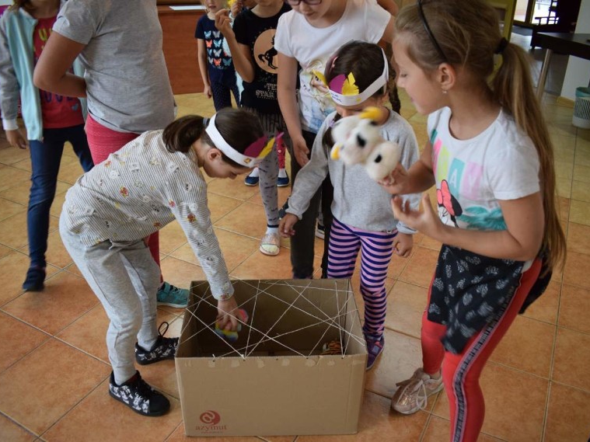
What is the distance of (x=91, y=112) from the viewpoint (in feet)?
5.13

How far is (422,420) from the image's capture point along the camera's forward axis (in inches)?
60.0

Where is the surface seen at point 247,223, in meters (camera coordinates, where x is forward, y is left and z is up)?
(2.56, 0.24, -0.01)

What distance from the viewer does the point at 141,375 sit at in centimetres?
166

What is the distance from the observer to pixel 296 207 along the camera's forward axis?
1569 mm

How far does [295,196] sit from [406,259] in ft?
2.97

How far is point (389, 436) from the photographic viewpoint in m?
1.47

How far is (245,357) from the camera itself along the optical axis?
4.10ft

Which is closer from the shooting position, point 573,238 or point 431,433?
point 431,433

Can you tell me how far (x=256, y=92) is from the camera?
205 cm

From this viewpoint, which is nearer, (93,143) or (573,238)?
(93,143)

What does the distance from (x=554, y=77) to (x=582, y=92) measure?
62.9 inches

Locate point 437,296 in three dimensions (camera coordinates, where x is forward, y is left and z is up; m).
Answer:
(1.27, -0.35, -0.19)

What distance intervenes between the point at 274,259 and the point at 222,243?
275mm

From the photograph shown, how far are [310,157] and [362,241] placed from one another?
0.34 meters

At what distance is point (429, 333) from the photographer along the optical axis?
4.47ft

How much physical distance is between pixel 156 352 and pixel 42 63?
95 cm

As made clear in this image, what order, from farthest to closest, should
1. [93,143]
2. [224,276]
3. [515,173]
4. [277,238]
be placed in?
[277,238], [93,143], [224,276], [515,173]

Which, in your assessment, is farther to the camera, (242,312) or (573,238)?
(573,238)

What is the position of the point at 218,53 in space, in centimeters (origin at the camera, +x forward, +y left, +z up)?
(253, 38, 83)

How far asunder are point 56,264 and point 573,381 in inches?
80.4

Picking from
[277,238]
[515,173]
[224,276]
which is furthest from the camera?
[277,238]

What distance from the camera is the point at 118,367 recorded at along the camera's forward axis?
1478 millimetres
